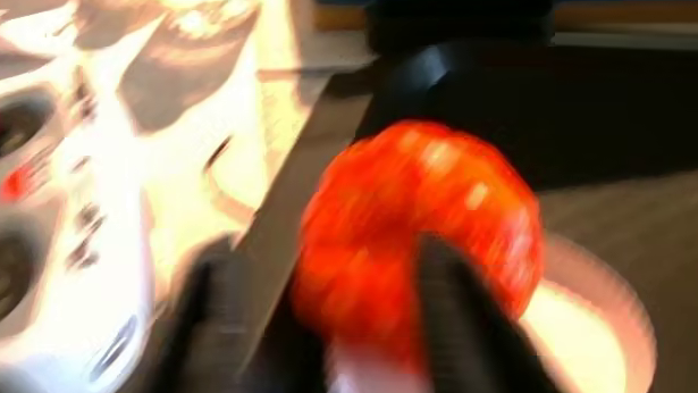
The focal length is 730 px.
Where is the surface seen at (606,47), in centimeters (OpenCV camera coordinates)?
(12.5, -7.2, 38.8)

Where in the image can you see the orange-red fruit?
(412,228)

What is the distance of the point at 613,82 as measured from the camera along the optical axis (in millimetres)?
384

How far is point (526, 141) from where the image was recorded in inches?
14.14

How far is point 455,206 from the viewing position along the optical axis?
0.733 feet

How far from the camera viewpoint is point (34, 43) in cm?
47.7

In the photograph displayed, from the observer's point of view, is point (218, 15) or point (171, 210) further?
point (218, 15)

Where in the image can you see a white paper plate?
(582,354)

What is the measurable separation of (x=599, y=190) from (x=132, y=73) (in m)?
0.28

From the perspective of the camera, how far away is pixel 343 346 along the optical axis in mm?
248

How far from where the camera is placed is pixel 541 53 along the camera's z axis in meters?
0.40

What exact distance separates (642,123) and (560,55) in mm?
59

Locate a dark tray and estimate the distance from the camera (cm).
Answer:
[628,115], 36.2 cm

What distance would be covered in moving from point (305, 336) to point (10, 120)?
160mm

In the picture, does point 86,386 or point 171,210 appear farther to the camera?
point 171,210

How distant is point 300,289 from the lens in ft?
0.80

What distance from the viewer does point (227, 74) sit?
43.4 cm

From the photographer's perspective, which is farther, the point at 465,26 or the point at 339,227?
the point at 465,26

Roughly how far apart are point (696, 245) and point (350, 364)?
0.14 metres

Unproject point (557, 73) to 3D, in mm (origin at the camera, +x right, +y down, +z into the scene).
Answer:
(104, -61, 394)
